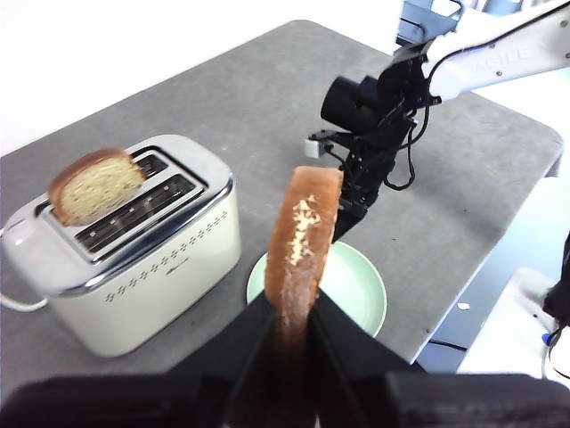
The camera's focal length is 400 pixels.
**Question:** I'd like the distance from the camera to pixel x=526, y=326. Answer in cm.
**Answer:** 58.3 centimeters.

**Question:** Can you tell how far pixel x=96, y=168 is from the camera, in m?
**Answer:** 0.452 meters.

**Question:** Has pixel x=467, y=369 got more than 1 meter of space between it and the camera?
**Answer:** No.

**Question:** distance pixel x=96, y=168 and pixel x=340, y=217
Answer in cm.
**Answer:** 32.3 centimeters.

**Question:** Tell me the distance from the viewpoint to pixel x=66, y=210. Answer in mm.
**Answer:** 449 millimeters.

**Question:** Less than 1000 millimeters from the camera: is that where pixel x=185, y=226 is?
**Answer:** Yes.

